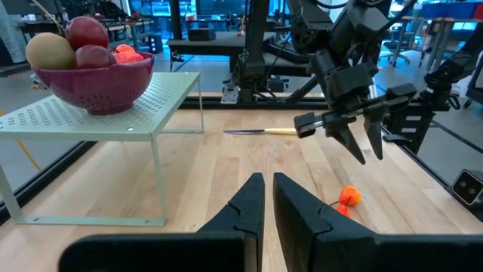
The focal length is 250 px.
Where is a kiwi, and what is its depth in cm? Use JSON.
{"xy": [49, 52], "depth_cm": 28.6}
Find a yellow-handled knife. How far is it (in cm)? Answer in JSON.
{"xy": [285, 131], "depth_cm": 62.2}
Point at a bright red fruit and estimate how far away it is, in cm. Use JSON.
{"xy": [86, 32], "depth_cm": 30.3}
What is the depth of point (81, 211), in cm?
38.4
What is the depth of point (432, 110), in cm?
77.3
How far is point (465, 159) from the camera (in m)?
2.108
